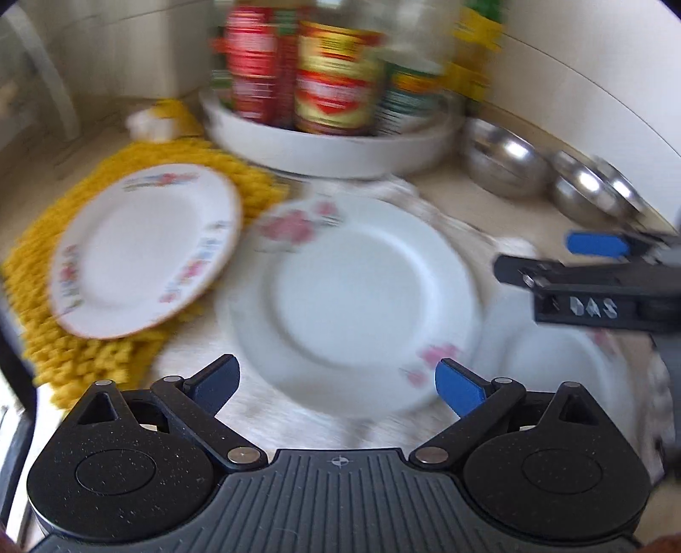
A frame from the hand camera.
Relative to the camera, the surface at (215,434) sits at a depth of 0.066 metres.
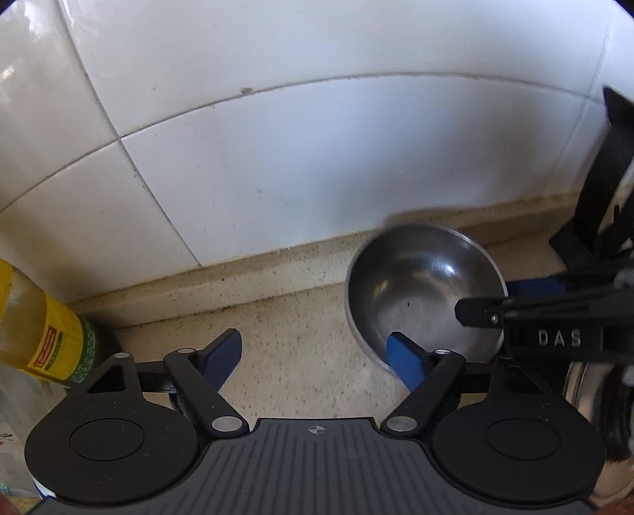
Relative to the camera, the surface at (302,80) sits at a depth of 0.121 metres.
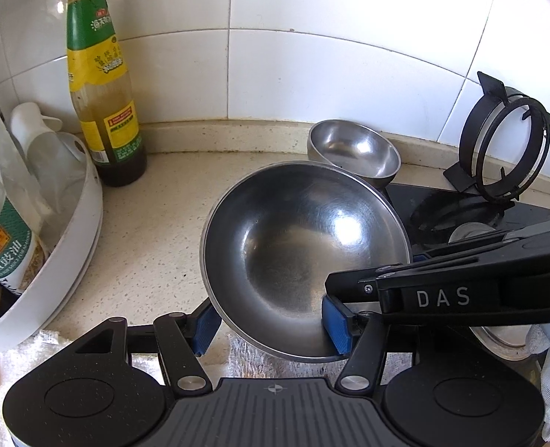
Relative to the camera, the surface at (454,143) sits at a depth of 0.384 metres.
